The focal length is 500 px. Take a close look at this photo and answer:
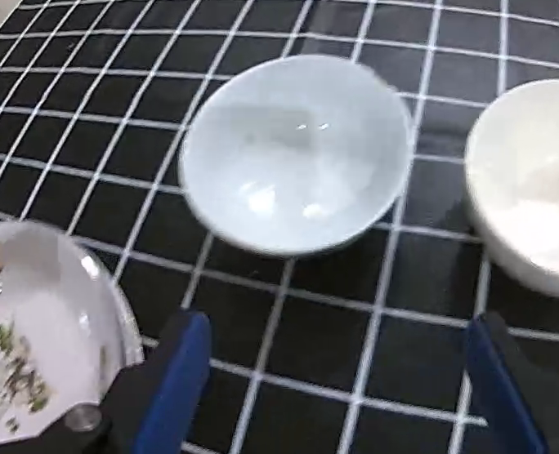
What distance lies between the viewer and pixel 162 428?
0.277 feet

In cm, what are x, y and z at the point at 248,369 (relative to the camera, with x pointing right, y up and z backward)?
(-1.7, -7.1, -24.3)

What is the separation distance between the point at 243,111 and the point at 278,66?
1.21 inches

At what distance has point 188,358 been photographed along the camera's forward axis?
0.10 metres

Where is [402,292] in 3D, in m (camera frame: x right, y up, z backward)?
(0.061, -0.034, -0.244)

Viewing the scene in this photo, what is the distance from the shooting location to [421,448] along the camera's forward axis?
20.7cm

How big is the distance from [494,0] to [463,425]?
0.982ft

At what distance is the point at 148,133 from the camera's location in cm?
33.1

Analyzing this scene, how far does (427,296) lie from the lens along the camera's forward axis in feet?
0.79

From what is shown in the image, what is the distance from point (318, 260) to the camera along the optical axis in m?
0.26

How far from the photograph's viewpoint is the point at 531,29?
30.4 centimetres

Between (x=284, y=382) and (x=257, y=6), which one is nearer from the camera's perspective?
(x=284, y=382)

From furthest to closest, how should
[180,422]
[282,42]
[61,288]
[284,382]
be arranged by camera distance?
[282,42], [61,288], [284,382], [180,422]

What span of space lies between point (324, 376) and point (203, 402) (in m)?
0.06

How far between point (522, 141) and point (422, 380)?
0.13 meters

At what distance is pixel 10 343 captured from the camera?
0.26 m

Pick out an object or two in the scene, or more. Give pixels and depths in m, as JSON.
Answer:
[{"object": "plates", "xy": [9, 346], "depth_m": 0.254}, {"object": "pale blue bowl", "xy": [295, 166], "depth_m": 0.274}]

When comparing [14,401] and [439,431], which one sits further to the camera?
[14,401]
